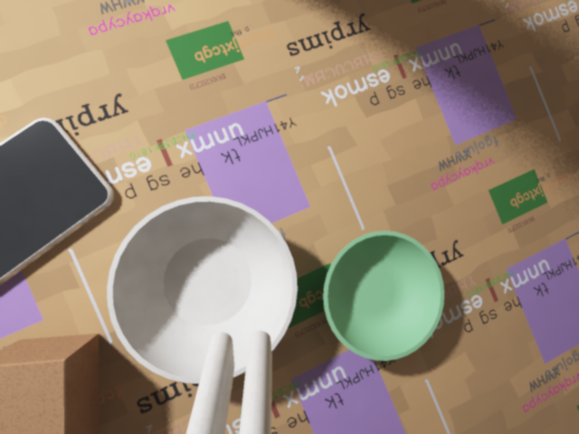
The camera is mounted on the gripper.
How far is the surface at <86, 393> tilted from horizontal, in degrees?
90°
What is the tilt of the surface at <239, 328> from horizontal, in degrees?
43°
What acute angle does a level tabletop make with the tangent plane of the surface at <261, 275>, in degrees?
39°
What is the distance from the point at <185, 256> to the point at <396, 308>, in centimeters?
16.4 cm
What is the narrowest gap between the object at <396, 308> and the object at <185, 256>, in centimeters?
2.3 cm
